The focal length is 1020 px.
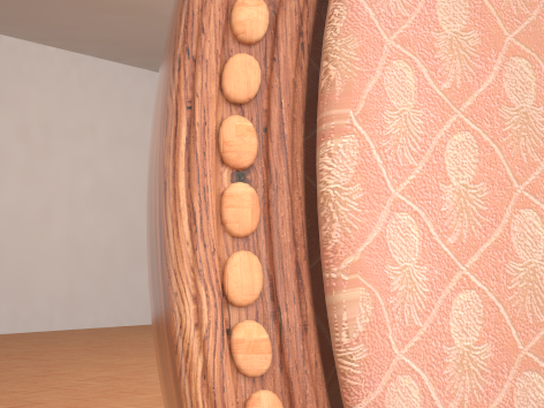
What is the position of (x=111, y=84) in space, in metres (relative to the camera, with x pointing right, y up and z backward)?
(-2.42, 1.80, -15.36)

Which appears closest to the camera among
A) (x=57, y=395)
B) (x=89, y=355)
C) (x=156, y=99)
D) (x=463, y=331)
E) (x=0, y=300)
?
(x=463, y=331)

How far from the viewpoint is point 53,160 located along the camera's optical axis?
14222 mm

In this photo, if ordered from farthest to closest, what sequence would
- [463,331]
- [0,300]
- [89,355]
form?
1. [0,300]
2. [89,355]
3. [463,331]

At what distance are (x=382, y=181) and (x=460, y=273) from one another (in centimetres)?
2

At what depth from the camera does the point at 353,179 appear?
0.21 meters

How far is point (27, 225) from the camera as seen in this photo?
13.7m

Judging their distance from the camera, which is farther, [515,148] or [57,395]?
[57,395]

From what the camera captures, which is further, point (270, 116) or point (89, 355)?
point (89, 355)

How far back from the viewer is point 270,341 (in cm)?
21

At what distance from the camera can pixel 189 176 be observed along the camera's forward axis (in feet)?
0.69

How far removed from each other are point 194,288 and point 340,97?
0.05 m

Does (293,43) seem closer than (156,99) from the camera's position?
Yes

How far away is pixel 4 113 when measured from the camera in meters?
13.5

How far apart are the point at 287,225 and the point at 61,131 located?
14.5 metres

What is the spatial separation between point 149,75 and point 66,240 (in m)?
3.25

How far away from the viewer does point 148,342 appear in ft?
37.1

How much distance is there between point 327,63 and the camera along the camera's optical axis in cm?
22

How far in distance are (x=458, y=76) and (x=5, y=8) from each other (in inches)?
499

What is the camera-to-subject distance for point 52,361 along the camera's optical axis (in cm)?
880

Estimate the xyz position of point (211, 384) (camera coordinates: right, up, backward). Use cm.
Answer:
(-1, -4, -20)

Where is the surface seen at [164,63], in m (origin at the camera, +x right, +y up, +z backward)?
(-0.03, 0.03, -0.24)

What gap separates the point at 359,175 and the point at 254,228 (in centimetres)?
2
